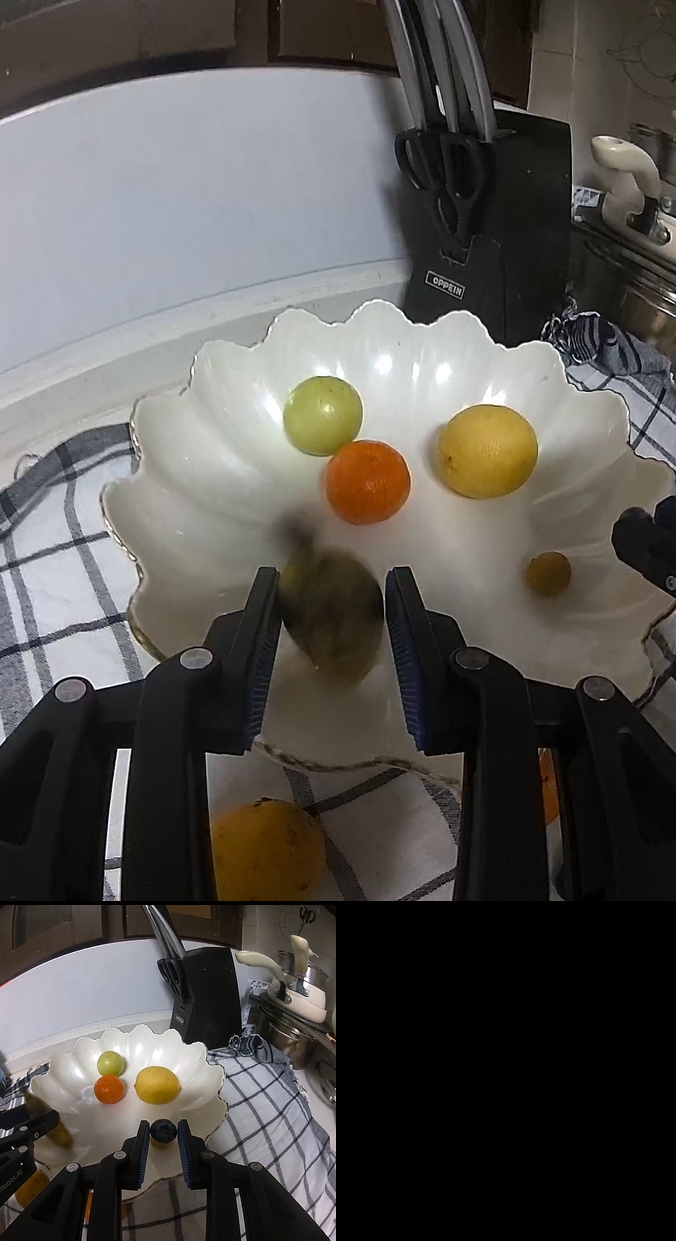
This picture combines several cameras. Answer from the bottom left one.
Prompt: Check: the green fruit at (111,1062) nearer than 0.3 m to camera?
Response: Yes

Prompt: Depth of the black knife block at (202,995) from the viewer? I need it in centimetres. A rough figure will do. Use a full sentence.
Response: In this image, the depth of the black knife block at (202,995) is roughly 26 cm.

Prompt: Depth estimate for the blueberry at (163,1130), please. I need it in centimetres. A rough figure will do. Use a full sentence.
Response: The distance between the lens and the blueberry at (163,1130) is 11 cm.

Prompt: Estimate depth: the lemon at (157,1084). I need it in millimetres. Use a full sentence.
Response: Measured from the camera, the lemon at (157,1084) is 202 mm away.

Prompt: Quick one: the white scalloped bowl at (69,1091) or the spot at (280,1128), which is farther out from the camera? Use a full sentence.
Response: Of the spot at (280,1128) and the white scalloped bowl at (69,1091), the more distant from the viewpoint is the white scalloped bowl at (69,1091).

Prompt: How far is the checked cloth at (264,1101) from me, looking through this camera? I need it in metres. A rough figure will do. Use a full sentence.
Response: Looking through the camera, the checked cloth at (264,1101) is about 0.25 m away.

